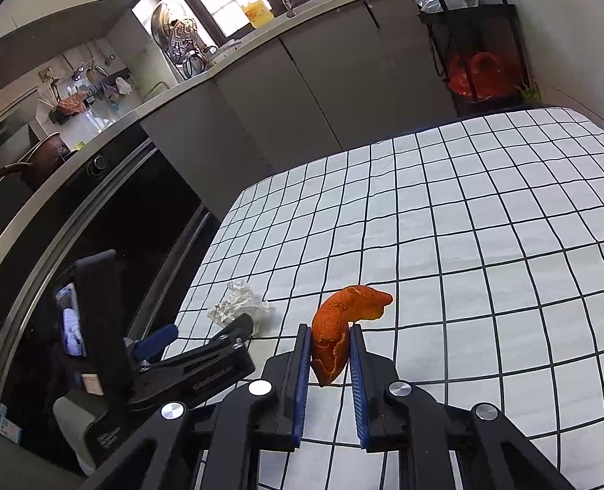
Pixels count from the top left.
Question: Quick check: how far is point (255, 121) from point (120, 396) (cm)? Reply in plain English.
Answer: Point (255, 121) and point (120, 396) sit about 126.0 cm from each other.

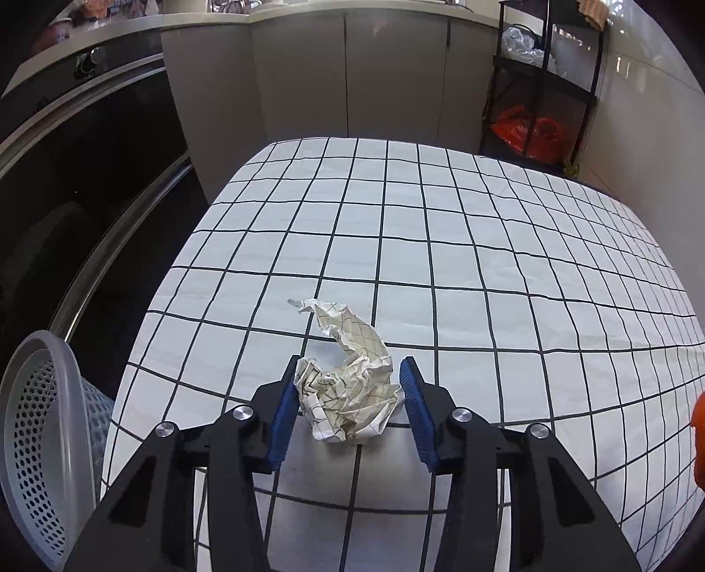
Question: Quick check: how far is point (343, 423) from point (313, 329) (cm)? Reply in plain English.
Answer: Point (343, 423) and point (313, 329) sit about 7.5 cm from each other.

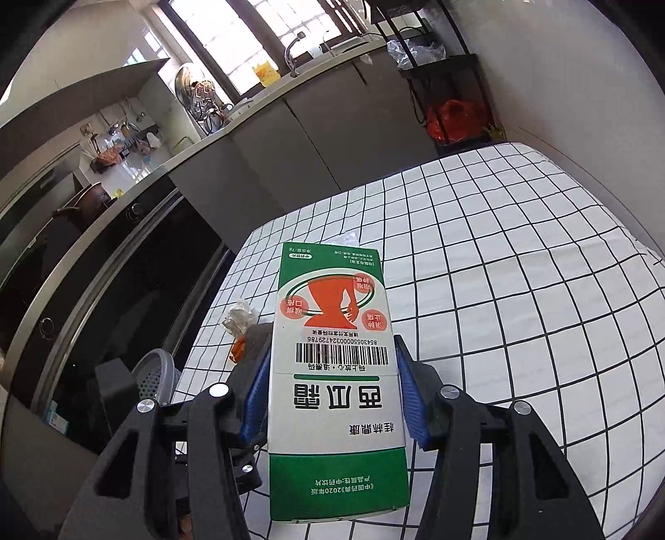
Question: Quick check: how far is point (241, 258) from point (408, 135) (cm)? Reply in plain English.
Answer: Point (241, 258) and point (408, 135) sit about 91.6 cm from each other.

